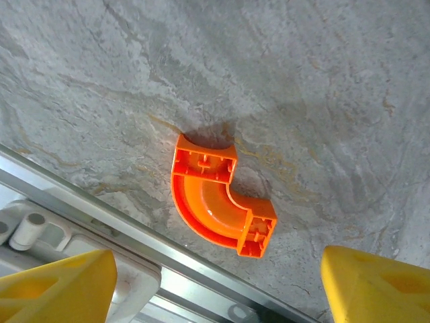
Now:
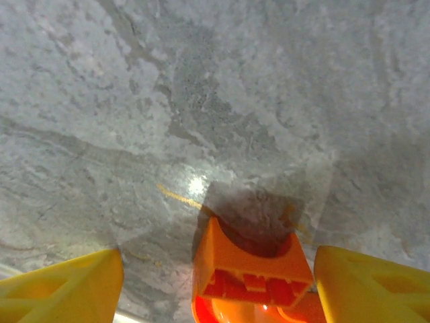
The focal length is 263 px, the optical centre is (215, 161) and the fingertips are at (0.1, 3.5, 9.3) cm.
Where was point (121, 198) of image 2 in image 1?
[127, 123]
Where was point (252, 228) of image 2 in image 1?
[206, 142]
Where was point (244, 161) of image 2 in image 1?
[192, 94]
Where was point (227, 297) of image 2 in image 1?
[188, 174]
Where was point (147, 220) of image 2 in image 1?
[142, 138]
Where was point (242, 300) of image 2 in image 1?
[198, 177]
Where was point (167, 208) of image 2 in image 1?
[153, 129]
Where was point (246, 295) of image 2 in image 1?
[200, 173]
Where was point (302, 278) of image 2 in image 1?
[231, 157]
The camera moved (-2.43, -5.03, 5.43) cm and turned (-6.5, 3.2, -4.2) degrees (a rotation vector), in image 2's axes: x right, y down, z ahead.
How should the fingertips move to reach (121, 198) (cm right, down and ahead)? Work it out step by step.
In image 1: (127, 123)
Lens distortion: small
Corrected for the turn = (127, 123) rotated by (6.5, -3.2, 4.2) degrees = (112, 84)
Disparity in y = 84 − 198 = -114 px
Pixels from centre = 84 − 161 = -77 px
Depth = (focal length × move down − pixels from centre × move ahead) / disparity = (263 × (-5.03) − (-77) × 5.43) / (-114) = (-1322.89 − (-418.11)) / (-114) = -904.78 / (-114) = 7.9 cm
Right of the camera = (x − centre x) × depth / focal length = (121 − 215) × 7.9 / 263 = -2.8 cm
Down from the camera = (y − centre y) × depth / focal length = (198 − 161) × 7.9 / 263 = 1.1 cm
From the fingertips = (right, down, depth) − fingertips = (-2.8, 1.1, 7.9) − (0.1, 3.5, 9.3) = (-2.9, -2.4, -1.4) cm
Between the fingers? no
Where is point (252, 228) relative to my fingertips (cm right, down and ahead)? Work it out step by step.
In image 1: (206, 142)
Lens distortion: small
Corrected for the turn = (206, 142) rotated by (6.5, -3.2, 4.2) degrees = (194, 110)
Disparity in y = 110 − 228 = -118 px
Pixels from centre = 110 − 161 = -51 px
Depth = (focal length × move down − pixels from centre × move ahead) / disparity = (263 × (-5.03) − (-51) × 5.43) / (-118) = (-1322.89 − (-276.93)) / (-118) = -1045.96 / (-118) = 8.9 cm
Right of the camera = (x − centre x) × depth / focal length = (252 − 215) × 8.9 / 263 = 1.3 cm
Down from the camera = (y − centre y) × depth / focal length = (228 − 161) × 8.9 / 263 = 2.3 cm
From the fingertips = (right, down, depth) − fingertips = (1.3, 2.3, 8.9) − (0.1, 3.5, 9.3) = (1.2, -1.2, -0.4) cm
Between the fingers? maybe
